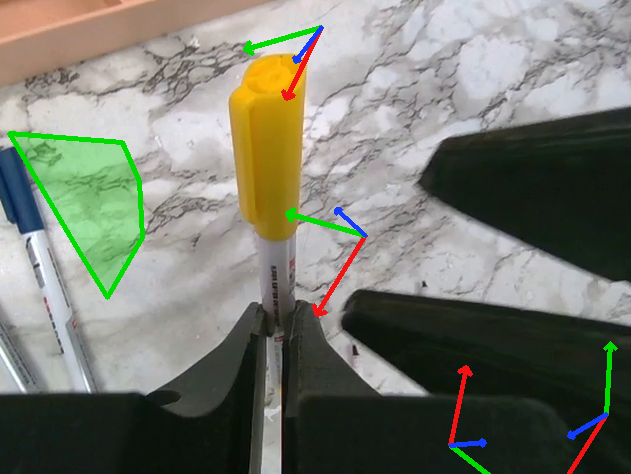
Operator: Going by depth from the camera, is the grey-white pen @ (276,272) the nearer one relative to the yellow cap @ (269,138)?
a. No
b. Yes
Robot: a. No
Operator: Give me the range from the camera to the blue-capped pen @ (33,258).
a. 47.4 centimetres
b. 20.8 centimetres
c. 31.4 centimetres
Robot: b. 20.8 centimetres
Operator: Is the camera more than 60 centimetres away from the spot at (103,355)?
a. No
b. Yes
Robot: a. No
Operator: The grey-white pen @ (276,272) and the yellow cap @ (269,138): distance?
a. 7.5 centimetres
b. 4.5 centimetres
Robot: b. 4.5 centimetres
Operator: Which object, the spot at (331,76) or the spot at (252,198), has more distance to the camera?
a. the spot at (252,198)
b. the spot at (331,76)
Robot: b. the spot at (331,76)
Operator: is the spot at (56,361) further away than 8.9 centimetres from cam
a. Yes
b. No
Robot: a. Yes
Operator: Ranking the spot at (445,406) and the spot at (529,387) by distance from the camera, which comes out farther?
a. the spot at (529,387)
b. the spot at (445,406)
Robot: a. the spot at (529,387)
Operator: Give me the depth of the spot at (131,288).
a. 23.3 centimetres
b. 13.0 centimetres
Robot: a. 23.3 centimetres
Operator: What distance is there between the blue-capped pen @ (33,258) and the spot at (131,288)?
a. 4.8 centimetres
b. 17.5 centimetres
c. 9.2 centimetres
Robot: a. 4.8 centimetres
